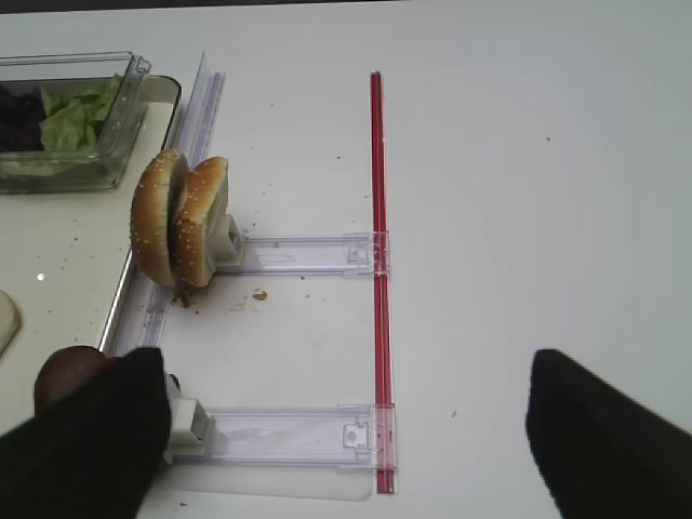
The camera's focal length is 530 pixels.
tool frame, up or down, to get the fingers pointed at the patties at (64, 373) Down
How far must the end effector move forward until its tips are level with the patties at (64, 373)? 14.5 cm
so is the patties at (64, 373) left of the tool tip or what Yes
